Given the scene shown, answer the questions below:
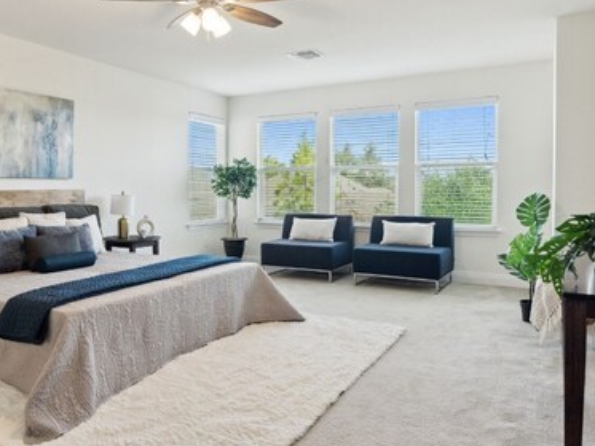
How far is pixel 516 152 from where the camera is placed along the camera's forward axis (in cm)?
663

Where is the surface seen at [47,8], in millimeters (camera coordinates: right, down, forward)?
(-1992, -1711, 3851)

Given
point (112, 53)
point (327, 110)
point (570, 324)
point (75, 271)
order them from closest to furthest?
point (570, 324) → point (75, 271) → point (112, 53) → point (327, 110)

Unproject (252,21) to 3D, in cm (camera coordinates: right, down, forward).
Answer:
(-32, -143, 362)

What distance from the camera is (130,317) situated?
9.84ft

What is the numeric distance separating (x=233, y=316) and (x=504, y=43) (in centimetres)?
391

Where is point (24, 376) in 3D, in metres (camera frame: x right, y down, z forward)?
(-1.52, 0.86, 2.74)

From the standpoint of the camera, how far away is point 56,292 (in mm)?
2869

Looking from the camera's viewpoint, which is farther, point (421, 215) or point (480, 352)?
point (421, 215)

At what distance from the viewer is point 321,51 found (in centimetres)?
553

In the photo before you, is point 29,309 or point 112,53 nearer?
point 29,309

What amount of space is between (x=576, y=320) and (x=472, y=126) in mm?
5219

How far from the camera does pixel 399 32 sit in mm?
4985

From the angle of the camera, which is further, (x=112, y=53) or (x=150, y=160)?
(x=150, y=160)

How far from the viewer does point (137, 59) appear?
5535mm

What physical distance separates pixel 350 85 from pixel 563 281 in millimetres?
5599

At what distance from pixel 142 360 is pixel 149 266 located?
38.6 inches

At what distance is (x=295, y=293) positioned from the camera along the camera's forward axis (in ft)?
19.3

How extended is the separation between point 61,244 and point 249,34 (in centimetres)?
257

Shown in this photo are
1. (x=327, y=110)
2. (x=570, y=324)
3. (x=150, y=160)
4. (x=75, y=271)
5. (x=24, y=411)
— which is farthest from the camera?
(x=327, y=110)

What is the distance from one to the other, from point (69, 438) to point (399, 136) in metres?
5.80

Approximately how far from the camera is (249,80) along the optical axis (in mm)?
6885

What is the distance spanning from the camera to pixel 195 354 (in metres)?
3.56
